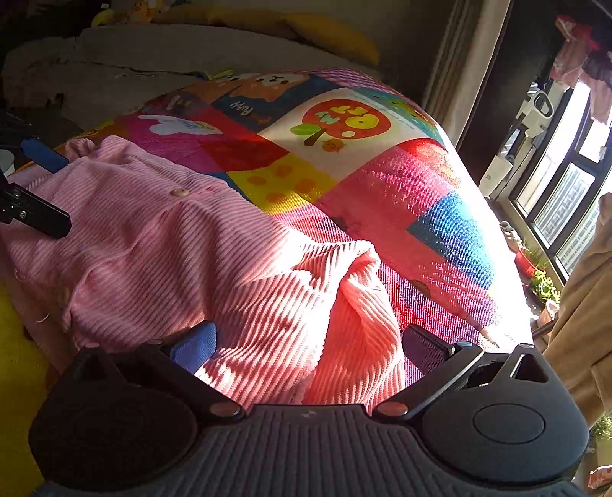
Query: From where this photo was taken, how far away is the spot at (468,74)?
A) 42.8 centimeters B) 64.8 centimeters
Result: B) 64.8 centimeters
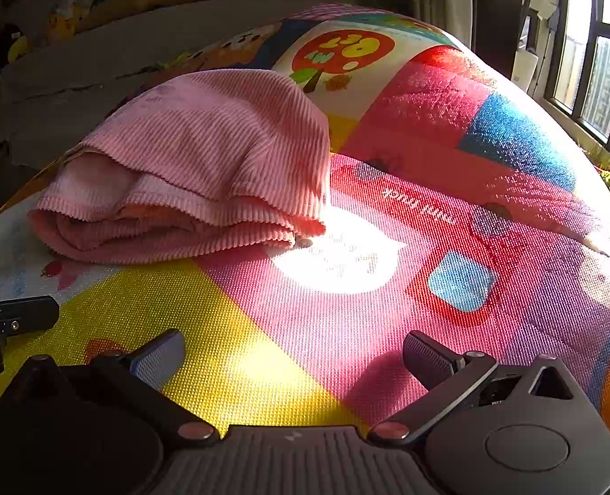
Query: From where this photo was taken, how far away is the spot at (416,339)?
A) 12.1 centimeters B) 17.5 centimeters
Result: A) 12.1 centimeters
